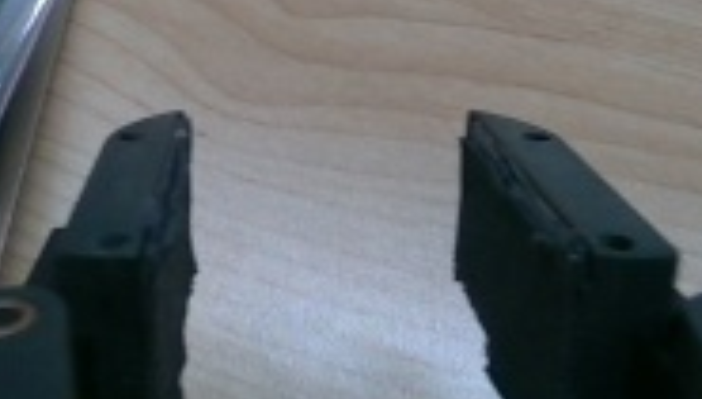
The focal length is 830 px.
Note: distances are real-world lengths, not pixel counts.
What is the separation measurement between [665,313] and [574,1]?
0.405 feet

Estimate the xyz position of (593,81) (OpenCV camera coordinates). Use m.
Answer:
(0.050, -0.025, 0.178)

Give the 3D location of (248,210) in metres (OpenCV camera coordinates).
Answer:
(-0.021, 0.002, 0.163)

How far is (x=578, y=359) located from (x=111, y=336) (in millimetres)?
42

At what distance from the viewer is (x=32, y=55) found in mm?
161

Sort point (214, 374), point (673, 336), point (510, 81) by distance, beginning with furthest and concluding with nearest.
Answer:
point (510, 81) → point (214, 374) → point (673, 336)

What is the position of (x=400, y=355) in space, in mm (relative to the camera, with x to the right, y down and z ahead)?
(8, 28, 153)

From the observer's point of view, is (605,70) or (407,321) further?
(605,70)

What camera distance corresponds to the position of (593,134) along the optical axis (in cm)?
17.3

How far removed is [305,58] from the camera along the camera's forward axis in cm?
17.7

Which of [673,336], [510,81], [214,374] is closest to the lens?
[673,336]

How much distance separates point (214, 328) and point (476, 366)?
0.048 meters

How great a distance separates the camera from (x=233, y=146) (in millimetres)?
169

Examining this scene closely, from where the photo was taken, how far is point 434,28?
182mm

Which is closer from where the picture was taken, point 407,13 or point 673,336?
point 673,336

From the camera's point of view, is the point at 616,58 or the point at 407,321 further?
the point at 616,58

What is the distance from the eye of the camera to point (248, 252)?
16.0cm

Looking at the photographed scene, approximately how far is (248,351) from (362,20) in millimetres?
76

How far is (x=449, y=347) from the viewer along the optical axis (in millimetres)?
154

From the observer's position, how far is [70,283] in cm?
7.2

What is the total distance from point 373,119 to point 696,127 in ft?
0.212

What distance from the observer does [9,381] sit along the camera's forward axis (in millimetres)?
61
